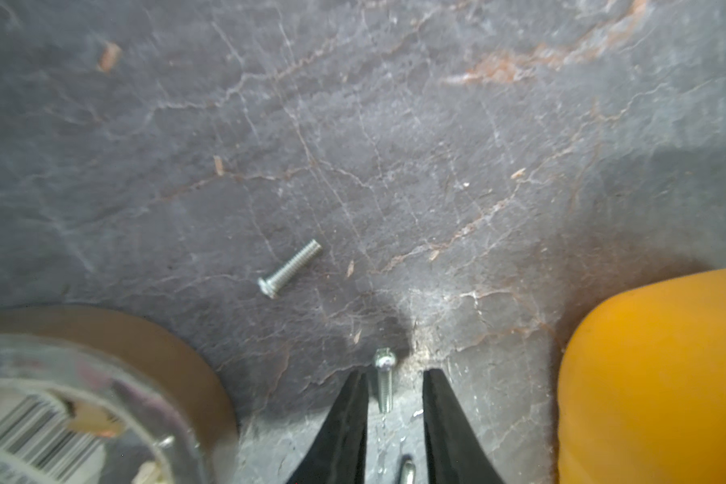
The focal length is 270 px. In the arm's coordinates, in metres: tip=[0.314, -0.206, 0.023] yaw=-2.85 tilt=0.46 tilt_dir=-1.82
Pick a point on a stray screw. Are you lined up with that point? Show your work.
Stray screw: at (407, 468)
Where the gripper would land: (382, 369)
Offset right in the image: about 0.010 m
Offset up in the image: about -0.043 m
Image right, in the arm's axes = (cos(yaw), sin(yaw)) = (cos(-2.85), sin(-2.85)) = (-0.958, -0.287)
Image up, in the arm's axes = (-sin(yaw), cos(yaw)) = (0.287, -0.958)
Move = offset right * image right + offset up * image up = 0.010 * (-0.958, -0.287) + (-0.043) * (0.287, -0.958) = (-0.022, 0.038) m
New position = tip + move = (0.314, -0.206) + (-0.022, 0.038) = (0.292, -0.168) m
Distance to move = sqrt((-0.022)^2 + 0.038^2) = 0.044 m
Lined up (within 0.02 m)? 0.044 >= 0.02, so no
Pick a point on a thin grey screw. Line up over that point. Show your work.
Thin grey screw: at (270, 284)
Where the gripper would land: (382, 369)
Offset right in the image: about -0.038 m
Offset up in the image: about 0.036 m
Image right, in the arm's axes = (cos(yaw), sin(yaw)) = (cos(-2.85), sin(-2.85)) = (-0.958, -0.287)
Image up, in the arm's axes = (-sin(yaw), cos(yaw)) = (0.287, -0.958)
Move = offset right * image right + offset up * image up = -0.038 * (-0.958, -0.287) + 0.036 * (0.287, -0.958) = (0.047, -0.024) m
New position = tip + move = (0.314, -0.206) + (0.047, -0.024) = (0.361, -0.230) m
Distance to move = sqrt(0.047^2 + (-0.024)^2) = 0.053 m
Lined up already (within 0.02 m)? 0.053 >= 0.02, so no
